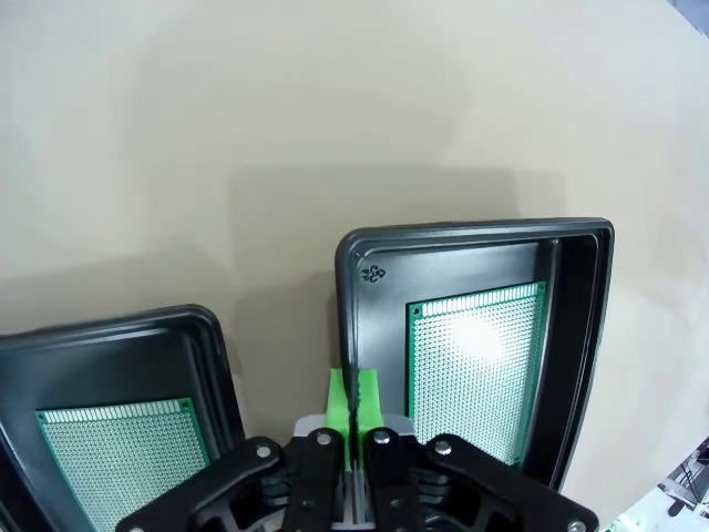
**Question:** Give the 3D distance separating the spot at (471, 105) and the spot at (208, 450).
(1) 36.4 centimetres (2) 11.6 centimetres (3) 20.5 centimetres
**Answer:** 3

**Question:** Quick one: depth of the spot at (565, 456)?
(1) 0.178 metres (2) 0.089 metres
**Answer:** 1

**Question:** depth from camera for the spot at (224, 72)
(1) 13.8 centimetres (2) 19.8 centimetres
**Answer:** 1

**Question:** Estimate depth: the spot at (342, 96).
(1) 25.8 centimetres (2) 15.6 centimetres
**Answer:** 2

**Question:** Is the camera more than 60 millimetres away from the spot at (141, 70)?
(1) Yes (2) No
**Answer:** 1

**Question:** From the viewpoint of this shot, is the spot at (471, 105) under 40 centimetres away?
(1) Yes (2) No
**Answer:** 1

